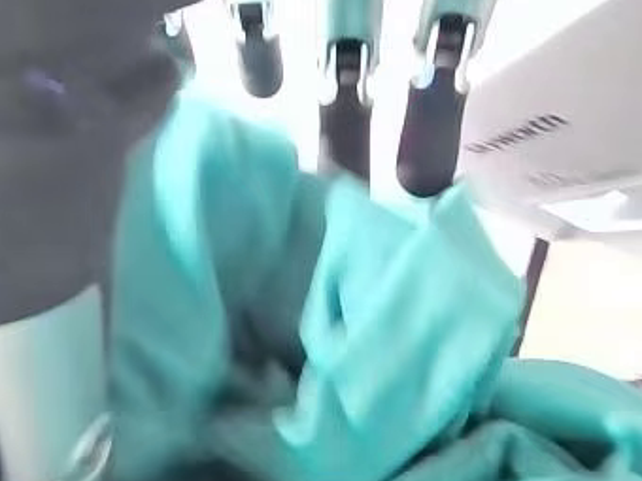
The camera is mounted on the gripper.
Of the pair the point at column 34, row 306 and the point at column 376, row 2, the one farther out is the point at column 376, row 2.
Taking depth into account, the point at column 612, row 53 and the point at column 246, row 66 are 136 mm apart.
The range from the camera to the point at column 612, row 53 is 213 mm.
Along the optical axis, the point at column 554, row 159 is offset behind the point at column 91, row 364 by 214 mm.
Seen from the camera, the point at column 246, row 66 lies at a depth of 154 mm.
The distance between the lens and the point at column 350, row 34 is 154 mm.
